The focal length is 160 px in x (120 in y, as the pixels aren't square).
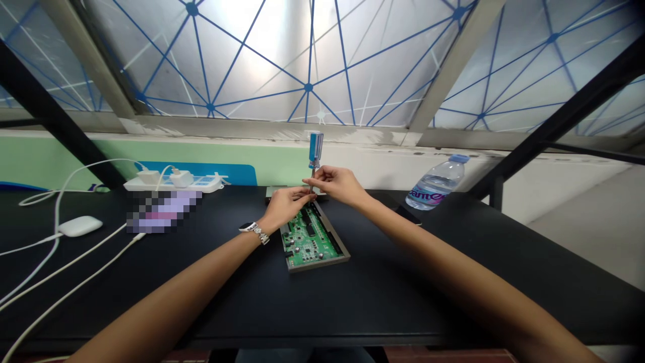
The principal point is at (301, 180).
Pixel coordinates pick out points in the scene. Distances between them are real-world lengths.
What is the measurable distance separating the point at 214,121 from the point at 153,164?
254 mm

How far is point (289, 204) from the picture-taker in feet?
1.01

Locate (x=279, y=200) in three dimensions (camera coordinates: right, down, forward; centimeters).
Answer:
(-4.3, 5.2, 30.6)

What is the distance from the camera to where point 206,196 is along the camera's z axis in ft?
1.51

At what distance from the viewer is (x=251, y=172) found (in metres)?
0.50

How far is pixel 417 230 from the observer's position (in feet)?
0.78

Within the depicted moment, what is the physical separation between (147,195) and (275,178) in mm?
297

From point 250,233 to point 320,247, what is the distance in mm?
135

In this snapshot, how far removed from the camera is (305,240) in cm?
30.7

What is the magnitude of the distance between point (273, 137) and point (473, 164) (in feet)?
2.03

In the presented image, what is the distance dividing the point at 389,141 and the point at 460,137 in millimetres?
283

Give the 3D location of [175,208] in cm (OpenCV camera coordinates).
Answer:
(-30.9, 9.4, 39.1)

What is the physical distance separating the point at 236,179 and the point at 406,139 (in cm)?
56.5

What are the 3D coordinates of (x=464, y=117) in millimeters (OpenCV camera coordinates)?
(526, -269, 513)

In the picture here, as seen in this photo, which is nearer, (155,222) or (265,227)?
(265,227)

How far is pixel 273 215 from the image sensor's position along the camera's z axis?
287 mm

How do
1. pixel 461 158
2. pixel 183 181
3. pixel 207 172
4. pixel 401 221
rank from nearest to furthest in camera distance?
1. pixel 401 221
2. pixel 461 158
3. pixel 183 181
4. pixel 207 172

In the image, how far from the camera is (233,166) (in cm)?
48.0

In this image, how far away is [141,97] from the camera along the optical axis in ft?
1.35

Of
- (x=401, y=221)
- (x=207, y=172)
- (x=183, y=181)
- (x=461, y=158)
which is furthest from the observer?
(x=207, y=172)

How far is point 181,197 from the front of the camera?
40.6 cm

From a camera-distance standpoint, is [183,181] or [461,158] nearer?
[461,158]
